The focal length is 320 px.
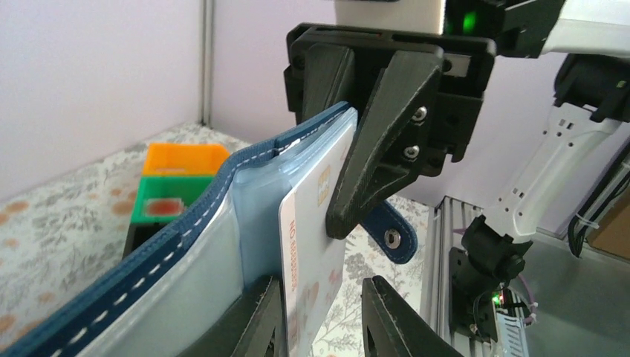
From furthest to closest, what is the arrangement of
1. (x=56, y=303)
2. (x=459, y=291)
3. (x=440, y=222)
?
(x=440, y=222) > (x=459, y=291) > (x=56, y=303)

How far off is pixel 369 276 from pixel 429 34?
0.472 metres

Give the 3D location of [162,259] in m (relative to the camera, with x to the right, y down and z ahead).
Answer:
(-0.030, 0.016, 0.061)

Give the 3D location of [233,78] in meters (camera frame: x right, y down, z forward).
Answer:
(-0.230, -0.275, 0.891)

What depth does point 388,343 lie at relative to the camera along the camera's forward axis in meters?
0.064

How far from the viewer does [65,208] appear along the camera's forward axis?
550 mm

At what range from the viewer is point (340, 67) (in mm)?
138

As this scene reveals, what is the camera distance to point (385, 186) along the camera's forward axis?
0.477 feet

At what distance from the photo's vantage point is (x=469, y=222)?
0.754 metres

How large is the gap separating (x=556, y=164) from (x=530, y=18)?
28.9cm

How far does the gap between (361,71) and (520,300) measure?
23.50 inches

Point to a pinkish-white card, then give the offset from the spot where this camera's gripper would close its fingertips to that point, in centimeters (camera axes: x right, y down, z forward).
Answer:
[316,238], offset (-0.2, -1.4, 1.3)

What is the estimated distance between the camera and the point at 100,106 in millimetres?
647

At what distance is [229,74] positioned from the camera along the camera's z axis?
0.891m

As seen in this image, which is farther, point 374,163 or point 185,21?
point 185,21

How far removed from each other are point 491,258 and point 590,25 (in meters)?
0.330

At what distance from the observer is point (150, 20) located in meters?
0.682

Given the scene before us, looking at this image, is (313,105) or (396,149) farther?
(396,149)
